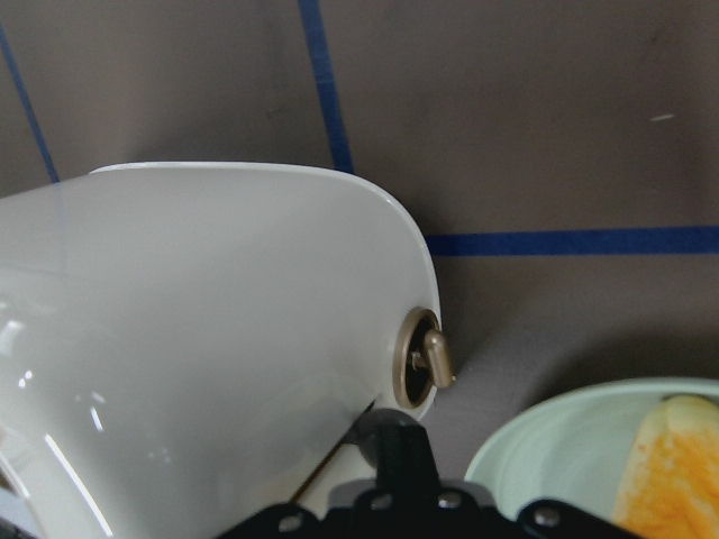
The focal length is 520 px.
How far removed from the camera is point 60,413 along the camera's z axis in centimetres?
10.7

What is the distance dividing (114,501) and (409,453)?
2.80 inches

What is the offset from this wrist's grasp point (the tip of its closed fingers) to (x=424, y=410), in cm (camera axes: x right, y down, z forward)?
(1.2, -0.2, 5.0)

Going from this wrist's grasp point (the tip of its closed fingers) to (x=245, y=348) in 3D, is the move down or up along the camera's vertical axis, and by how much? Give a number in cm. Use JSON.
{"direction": "up", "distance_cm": 3.8}

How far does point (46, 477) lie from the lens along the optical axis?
0.11 meters

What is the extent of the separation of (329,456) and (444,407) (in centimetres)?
11.8

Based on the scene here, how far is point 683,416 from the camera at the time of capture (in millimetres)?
181

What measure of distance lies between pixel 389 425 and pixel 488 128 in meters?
0.12

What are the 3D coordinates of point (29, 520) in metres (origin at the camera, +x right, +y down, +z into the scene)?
(-0.086, 0.065, 0.131)

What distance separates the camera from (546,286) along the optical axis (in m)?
0.21

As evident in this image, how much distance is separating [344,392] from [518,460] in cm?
11.8

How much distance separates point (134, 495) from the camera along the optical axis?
0.11 meters

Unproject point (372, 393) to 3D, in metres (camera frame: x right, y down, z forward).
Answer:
(0.002, 0.043, 0.176)

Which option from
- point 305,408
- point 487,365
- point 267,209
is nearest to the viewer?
point 305,408

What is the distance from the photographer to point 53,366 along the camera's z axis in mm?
110

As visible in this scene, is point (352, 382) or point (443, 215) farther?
point (443, 215)

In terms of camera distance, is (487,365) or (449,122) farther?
(487,365)

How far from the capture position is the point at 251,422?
0.438 ft

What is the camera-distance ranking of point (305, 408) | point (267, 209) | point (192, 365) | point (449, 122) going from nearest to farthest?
point (192, 365) → point (305, 408) → point (267, 209) → point (449, 122)

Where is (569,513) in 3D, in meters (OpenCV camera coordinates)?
(0.041, 0.050, 0.105)

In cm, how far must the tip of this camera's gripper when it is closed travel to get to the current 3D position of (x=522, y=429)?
8.3

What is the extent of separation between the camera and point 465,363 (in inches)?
9.65

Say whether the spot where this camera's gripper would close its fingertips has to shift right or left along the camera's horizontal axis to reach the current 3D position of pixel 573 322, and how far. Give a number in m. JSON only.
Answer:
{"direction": "right", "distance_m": 0.073}

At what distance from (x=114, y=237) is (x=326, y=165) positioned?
0.12 meters

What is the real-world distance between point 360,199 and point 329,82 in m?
0.06

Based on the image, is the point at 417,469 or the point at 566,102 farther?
the point at 566,102

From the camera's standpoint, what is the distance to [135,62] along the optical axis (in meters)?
0.28
